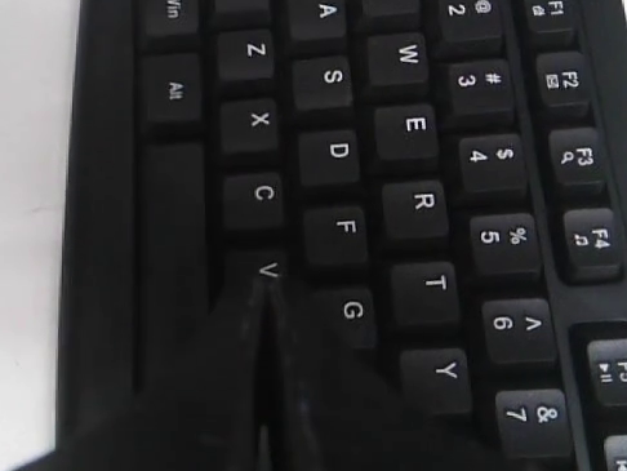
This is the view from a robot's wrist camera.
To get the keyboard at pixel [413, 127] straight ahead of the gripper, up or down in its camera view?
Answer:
Up.
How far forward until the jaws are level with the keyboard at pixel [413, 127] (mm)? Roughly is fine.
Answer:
46 mm.
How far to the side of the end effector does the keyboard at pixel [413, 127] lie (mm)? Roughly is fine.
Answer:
36 mm to the right.
